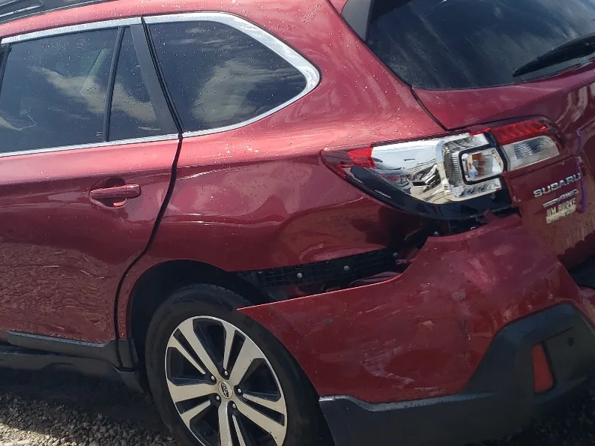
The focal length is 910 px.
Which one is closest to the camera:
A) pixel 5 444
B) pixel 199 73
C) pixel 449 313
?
pixel 449 313

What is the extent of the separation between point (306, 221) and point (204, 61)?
0.78 metres

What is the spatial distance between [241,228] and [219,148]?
0.29 meters

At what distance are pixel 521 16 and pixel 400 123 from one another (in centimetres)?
71

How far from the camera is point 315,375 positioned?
278cm

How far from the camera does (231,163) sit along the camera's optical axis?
2850 millimetres

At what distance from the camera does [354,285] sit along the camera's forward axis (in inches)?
104

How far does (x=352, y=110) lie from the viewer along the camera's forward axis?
2671mm

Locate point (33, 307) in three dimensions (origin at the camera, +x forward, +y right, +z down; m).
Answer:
(3.69, -1.08, 0.35)

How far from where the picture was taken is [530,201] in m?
2.56

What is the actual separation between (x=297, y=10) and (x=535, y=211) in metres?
0.97

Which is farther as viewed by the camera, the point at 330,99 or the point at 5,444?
the point at 5,444

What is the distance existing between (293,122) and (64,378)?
93.4 inches

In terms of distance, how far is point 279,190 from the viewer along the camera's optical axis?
2718mm

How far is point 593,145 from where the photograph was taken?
2807mm

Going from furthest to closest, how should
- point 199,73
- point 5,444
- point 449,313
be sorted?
1. point 5,444
2. point 199,73
3. point 449,313

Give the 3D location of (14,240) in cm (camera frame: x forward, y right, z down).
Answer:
(360, -113, 7)

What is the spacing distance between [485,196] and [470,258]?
0.57 feet

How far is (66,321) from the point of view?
3562 mm

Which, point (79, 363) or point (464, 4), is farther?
point (79, 363)

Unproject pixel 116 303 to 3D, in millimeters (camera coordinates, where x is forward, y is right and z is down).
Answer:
(3305, -662, 296)

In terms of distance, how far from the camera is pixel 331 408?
109 inches
